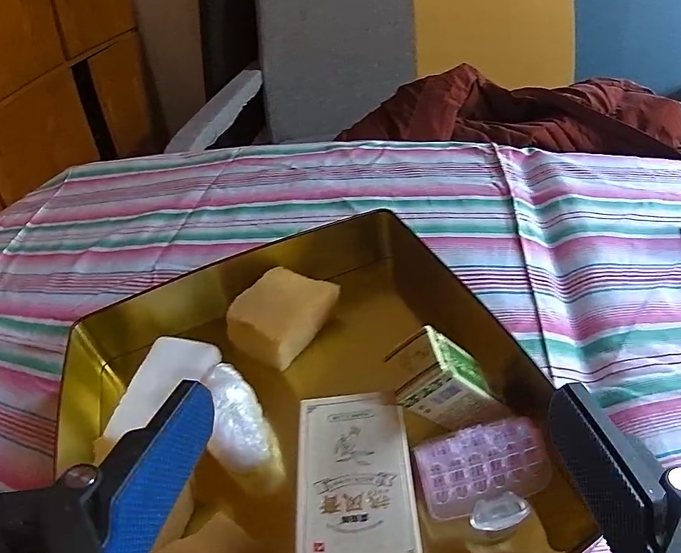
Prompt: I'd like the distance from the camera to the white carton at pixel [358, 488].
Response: approximately 17.6 cm

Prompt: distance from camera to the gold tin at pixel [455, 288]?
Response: approximately 27.5 cm

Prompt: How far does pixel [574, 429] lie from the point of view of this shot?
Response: approximately 9.2 cm

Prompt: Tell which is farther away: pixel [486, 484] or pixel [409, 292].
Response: pixel [409, 292]

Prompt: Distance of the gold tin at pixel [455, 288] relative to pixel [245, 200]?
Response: approximately 29.5 cm

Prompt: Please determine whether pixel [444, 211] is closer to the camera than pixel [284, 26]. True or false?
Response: true

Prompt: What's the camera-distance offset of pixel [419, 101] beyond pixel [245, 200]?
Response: approximately 12.5 cm

